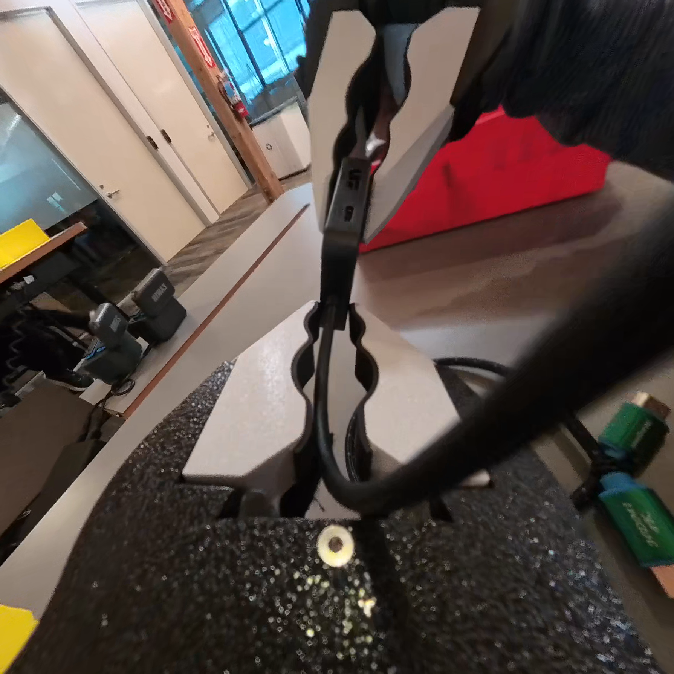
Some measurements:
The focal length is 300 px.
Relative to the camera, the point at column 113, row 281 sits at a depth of 3410 mm.
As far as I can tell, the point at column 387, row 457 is 68 mm from the camera.
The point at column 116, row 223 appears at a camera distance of 3443 mm.
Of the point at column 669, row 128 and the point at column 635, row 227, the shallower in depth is the point at column 669, row 128.
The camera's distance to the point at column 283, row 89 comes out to 4387 mm.
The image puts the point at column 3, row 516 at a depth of 345 mm.
